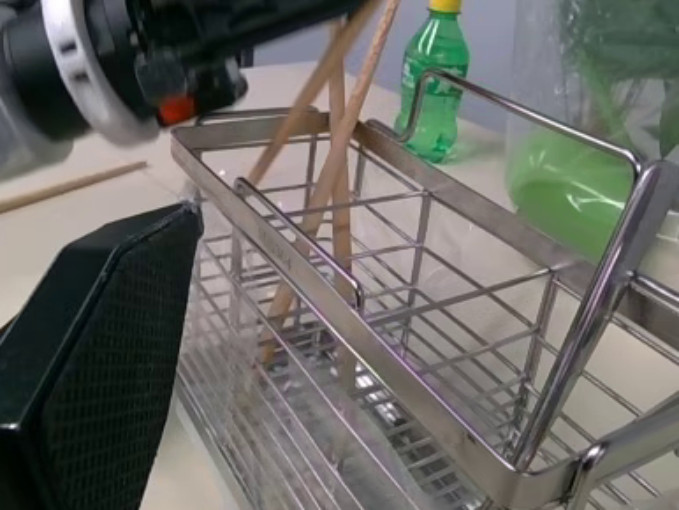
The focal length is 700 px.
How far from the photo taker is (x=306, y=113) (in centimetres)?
27.2

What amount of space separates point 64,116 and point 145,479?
0.605 feet

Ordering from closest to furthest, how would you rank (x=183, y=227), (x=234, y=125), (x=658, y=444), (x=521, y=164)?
(x=183, y=227), (x=658, y=444), (x=234, y=125), (x=521, y=164)

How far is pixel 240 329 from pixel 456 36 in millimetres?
435

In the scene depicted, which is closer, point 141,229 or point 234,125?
point 141,229

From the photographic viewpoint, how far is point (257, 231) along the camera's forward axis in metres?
0.22

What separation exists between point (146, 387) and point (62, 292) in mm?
16

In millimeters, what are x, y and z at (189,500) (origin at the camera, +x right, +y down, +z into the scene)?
(-62, 101, 295)

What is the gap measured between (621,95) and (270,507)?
0.31 metres

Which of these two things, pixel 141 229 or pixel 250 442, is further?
pixel 250 442

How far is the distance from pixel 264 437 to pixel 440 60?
17.42 inches

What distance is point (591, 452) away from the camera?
153 mm

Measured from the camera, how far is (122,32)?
208mm

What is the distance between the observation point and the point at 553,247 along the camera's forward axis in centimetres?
20.0

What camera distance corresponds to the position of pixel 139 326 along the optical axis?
0.256 ft

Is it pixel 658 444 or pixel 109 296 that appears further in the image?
pixel 658 444

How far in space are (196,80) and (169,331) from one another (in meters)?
0.15

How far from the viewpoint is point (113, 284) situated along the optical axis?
0.07 metres

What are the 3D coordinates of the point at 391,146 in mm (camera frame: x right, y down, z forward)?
(20, -41, 257)

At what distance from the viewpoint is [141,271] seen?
7.9cm

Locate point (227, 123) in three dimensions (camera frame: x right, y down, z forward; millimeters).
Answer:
(-40, -48, 247)

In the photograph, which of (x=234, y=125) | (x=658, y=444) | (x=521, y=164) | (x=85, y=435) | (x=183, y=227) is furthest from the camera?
(x=521, y=164)

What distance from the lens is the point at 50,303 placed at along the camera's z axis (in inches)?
2.73
